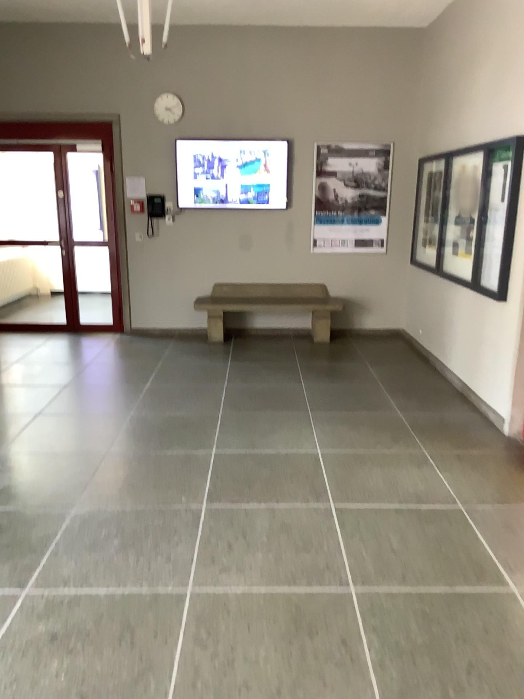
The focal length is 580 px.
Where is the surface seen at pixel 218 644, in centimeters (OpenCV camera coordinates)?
(-16, 111, 213)

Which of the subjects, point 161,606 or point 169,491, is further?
point 169,491

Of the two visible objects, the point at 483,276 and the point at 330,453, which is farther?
the point at 483,276

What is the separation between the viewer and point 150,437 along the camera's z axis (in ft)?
12.9

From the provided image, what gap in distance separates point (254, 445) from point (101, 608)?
1.66 m

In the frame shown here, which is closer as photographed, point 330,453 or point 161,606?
point 161,606

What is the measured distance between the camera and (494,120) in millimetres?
4281

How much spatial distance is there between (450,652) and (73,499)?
6.59 ft

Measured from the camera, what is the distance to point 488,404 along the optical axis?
4.39 m

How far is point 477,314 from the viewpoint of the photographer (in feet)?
15.3

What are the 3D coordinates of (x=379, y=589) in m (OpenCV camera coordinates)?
(0.50, 1.04, 2.43)

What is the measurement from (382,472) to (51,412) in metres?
2.49

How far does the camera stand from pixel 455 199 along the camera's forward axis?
4.96m

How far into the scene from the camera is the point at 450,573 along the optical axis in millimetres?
2537

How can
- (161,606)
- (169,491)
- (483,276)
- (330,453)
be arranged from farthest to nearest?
(483,276), (330,453), (169,491), (161,606)

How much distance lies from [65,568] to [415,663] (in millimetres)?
1511

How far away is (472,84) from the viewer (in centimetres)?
461

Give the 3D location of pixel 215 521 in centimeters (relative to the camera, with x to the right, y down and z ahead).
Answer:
(-23, 91, 293)

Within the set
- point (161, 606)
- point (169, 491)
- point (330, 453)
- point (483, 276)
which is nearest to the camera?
point (161, 606)

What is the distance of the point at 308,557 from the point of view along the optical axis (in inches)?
104

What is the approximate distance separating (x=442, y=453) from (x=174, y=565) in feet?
6.35

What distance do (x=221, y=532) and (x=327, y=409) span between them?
1.81 m

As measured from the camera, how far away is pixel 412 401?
4.62 m
